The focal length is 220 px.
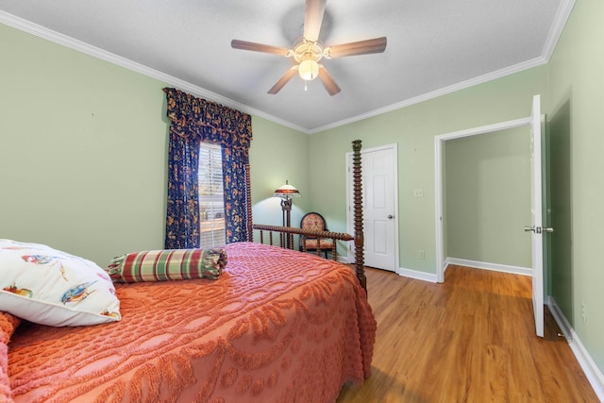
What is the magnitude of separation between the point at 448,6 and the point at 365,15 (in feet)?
1.95

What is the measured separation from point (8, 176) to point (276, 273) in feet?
7.24

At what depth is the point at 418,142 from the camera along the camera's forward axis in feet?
10.2

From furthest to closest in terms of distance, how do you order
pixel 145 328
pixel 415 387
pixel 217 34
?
pixel 217 34 → pixel 415 387 → pixel 145 328

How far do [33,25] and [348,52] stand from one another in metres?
2.48

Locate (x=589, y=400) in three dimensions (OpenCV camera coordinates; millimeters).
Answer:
(1643, 1139, 1281)

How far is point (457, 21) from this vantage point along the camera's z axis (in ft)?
5.82

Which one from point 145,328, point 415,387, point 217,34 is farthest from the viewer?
point 217,34

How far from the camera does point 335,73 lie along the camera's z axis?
2.46 metres

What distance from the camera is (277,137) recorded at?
3777 mm

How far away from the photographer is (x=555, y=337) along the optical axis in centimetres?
180

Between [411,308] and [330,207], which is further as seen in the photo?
[330,207]

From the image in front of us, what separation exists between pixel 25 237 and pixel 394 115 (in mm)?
4184

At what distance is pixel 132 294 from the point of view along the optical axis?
111 centimetres

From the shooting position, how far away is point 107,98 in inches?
84.4

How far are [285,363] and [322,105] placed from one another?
3.15 metres

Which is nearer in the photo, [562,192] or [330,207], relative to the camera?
[562,192]

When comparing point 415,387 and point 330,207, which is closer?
point 415,387

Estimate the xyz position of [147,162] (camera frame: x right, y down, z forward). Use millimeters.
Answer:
(-1645, -413, 2389)

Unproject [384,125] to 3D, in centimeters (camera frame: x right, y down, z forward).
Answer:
(127, -116, 344)

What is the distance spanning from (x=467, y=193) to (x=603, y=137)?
263 centimetres

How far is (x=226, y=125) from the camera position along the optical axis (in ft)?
9.66

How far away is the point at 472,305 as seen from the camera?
2.37 m
